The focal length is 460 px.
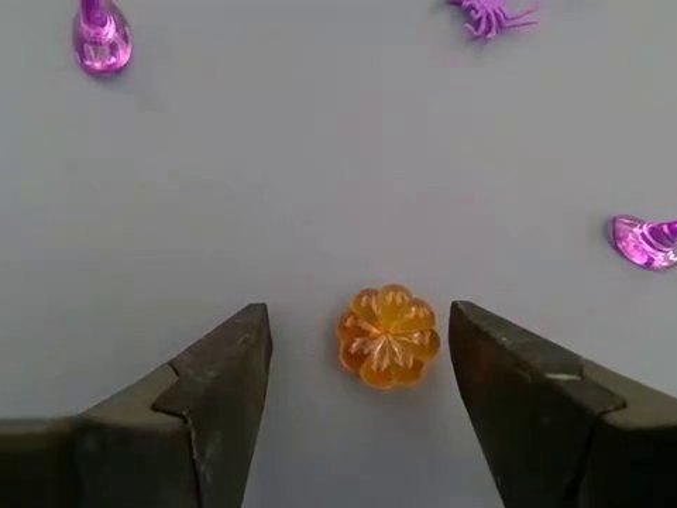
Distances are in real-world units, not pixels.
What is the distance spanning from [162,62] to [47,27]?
0.030 m

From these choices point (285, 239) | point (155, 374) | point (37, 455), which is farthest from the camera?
point (285, 239)

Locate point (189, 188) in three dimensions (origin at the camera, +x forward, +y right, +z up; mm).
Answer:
(111, -37, 16)

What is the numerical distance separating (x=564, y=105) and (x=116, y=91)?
5.27 inches

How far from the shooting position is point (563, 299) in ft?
0.426

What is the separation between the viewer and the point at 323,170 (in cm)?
12.2

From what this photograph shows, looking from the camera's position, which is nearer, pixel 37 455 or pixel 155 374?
pixel 37 455

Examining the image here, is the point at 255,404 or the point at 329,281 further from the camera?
the point at 329,281

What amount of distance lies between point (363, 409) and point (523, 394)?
43mm

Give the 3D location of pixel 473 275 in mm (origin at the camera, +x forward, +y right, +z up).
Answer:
(125, 36, -6)

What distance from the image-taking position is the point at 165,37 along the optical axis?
12.1 centimetres

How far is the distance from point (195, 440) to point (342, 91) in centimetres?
10.2

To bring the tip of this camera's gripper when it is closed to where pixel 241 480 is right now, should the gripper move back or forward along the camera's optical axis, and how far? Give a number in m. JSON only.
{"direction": "back", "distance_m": 0.026}

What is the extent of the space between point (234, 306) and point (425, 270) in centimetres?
5.0

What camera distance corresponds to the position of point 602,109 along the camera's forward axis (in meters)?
0.153

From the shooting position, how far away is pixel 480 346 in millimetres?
90

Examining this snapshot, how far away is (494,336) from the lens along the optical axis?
86 millimetres

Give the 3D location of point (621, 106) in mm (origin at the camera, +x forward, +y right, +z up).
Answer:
(155, 93, 49)

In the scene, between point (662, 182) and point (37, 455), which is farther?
point (662, 182)

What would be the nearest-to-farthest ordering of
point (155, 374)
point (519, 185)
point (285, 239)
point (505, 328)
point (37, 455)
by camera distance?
point (37, 455)
point (155, 374)
point (505, 328)
point (285, 239)
point (519, 185)

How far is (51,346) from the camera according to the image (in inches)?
3.72

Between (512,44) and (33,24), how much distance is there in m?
0.141

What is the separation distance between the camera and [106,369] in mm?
96

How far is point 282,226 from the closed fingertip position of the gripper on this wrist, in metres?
0.031

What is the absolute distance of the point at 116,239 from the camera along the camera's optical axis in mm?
104

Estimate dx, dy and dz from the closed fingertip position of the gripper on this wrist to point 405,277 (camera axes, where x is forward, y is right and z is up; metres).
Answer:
(0.010, 0.013, 0.012)

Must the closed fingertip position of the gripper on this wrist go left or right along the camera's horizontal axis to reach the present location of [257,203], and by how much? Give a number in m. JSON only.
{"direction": "left", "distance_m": 0.024}
